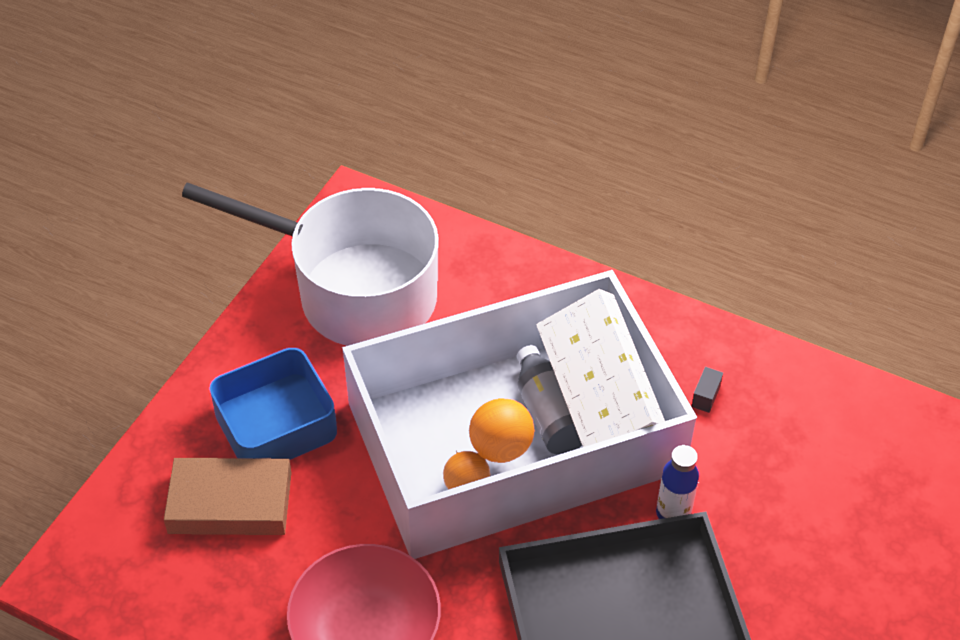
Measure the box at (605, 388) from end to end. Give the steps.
Actual span ~ 18.5 cm
Opposite edges: (571, 305), (624, 434)
Apparent span = sqrt((624 - 571)**2 + (434 - 305)**2) = 139 px
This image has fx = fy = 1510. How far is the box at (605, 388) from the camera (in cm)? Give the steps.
Depth = focal length * actual span / apparent span = 1510 * 18.5 / 139 = 201.0 cm
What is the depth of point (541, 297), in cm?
201.4
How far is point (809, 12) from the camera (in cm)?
358.0
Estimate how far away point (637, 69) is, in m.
3.448
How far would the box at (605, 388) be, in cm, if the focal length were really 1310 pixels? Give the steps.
Depth = focal length * actual span / apparent span = 1310 * 18.5 / 139 = 174.4 cm
